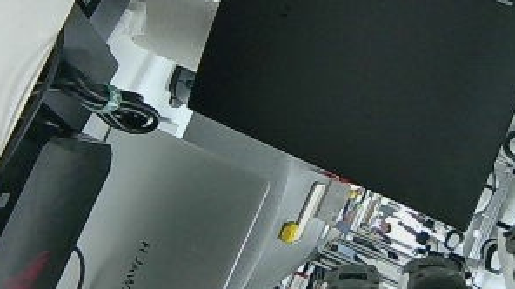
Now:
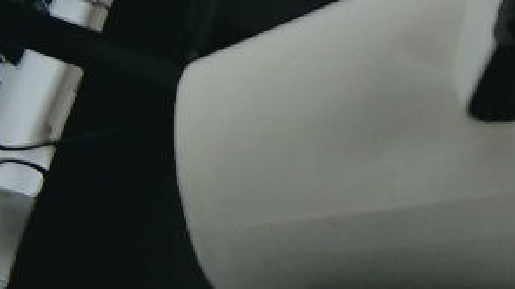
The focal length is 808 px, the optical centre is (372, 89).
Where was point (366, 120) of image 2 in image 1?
out of view
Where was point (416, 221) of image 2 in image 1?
out of view
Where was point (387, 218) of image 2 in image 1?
out of view
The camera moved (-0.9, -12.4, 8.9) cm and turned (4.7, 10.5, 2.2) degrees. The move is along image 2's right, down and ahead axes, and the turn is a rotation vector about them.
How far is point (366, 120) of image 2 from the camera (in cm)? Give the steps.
Match in image 1: out of view, so can't triangulate
Depth ≈ 14.0 cm
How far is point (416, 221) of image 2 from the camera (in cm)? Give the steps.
Match in image 1: out of view, so can't triangulate
Depth ≈ 13.6 cm
